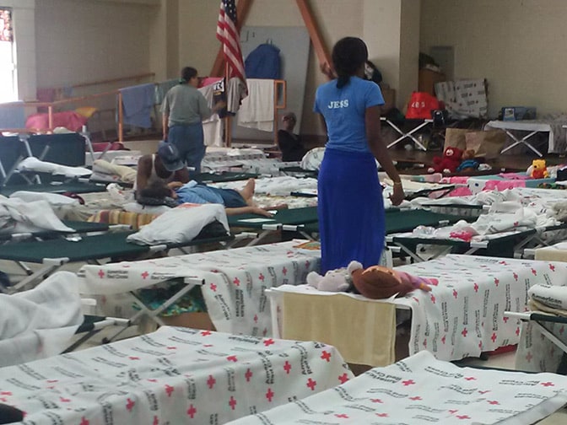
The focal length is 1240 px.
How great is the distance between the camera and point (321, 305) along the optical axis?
4650 mm

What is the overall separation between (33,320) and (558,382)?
66.5 inches

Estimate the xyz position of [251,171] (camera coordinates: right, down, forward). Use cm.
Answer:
(-29, -38, 1171)

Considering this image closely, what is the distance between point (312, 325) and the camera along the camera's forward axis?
4680 millimetres

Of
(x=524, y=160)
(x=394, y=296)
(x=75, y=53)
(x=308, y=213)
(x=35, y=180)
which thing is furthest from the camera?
(x=75, y=53)

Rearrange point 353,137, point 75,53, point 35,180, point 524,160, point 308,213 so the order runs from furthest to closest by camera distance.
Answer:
point 75,53
point 524,160
point 35,180
point 308,213
point 353,137

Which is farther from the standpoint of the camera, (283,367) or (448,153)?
(448,153)

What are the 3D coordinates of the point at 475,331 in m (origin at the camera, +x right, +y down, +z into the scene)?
(0.75, 0.47, 4.82)

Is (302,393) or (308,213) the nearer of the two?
(302,393)

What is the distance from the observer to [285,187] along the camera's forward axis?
30.1ft

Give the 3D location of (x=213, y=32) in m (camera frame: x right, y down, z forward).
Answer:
(-0.98, -2.56, 17.77)

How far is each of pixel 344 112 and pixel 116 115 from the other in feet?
39.2

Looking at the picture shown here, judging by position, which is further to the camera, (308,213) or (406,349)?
(308,213)

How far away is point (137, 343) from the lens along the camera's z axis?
3.87 metres

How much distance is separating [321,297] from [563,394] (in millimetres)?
1467

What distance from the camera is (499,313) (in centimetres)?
493

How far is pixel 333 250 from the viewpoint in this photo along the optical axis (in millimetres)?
5446

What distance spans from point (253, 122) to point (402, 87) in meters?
2.07

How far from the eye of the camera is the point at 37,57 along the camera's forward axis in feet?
52.3

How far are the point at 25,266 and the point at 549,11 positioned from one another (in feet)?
37.3

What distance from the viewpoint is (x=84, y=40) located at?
655 inches

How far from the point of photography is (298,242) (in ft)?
20.2

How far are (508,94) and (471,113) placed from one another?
59 centimetres
